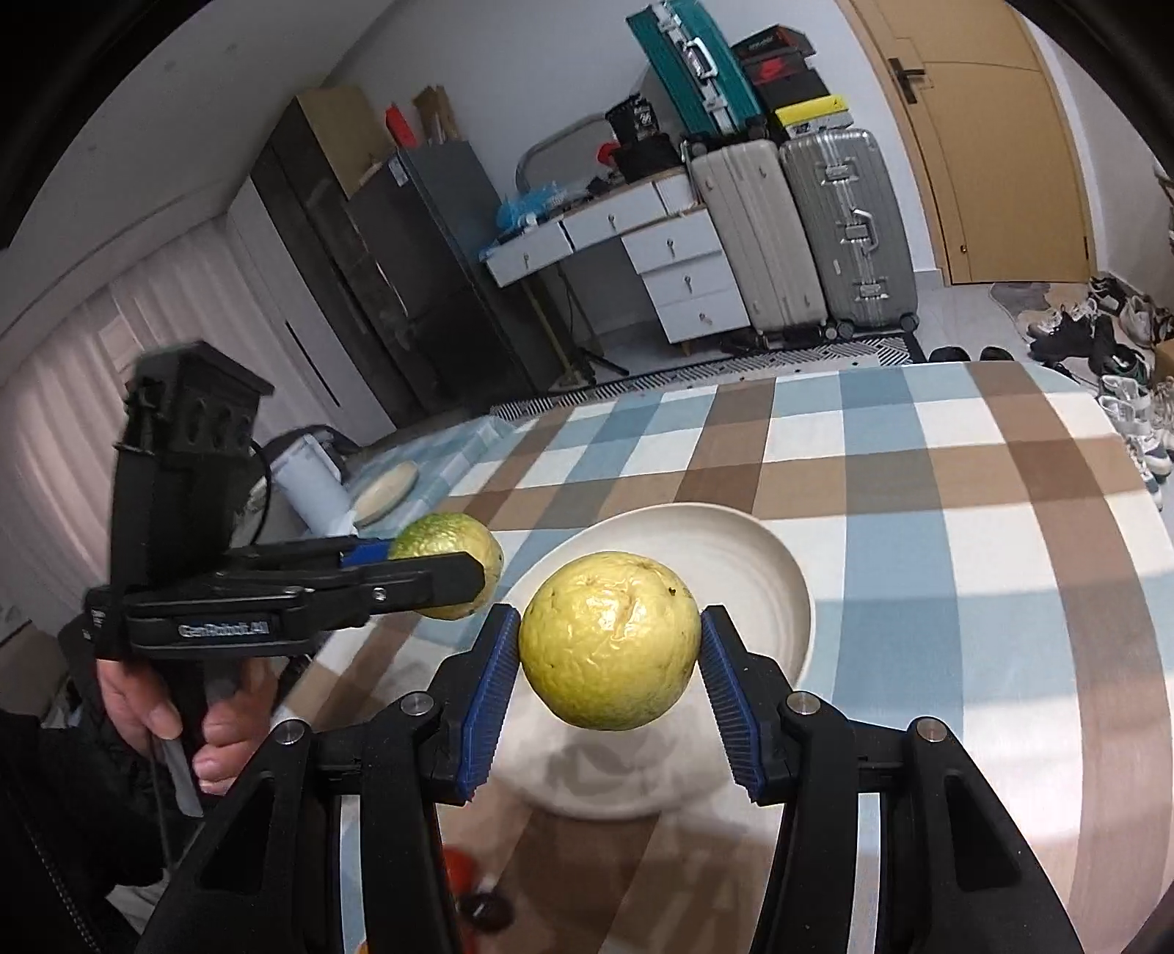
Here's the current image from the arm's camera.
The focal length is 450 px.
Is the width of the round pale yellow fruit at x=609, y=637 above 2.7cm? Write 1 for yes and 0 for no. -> 1
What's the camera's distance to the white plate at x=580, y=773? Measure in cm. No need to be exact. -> 20cm
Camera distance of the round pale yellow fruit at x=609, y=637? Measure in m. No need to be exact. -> 0.10m
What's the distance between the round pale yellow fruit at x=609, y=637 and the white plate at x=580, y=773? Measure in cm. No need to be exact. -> 14cm
